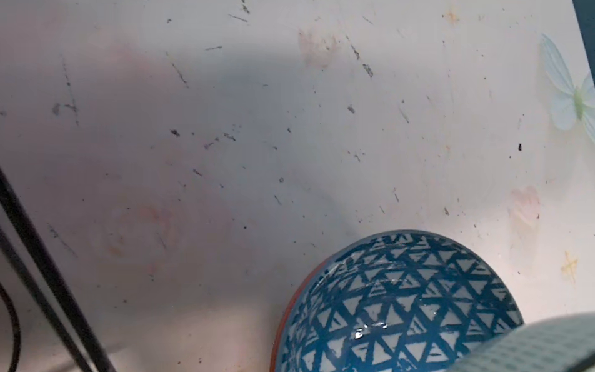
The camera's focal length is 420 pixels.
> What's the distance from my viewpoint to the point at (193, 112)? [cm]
23.8 centimeters
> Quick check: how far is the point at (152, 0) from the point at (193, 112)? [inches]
2.2 inches
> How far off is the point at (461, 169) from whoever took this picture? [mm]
305 millimeters
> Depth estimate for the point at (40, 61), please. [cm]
21.9 centimeters
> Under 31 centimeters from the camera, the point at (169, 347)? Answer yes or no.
yes
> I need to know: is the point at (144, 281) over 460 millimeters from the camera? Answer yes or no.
no
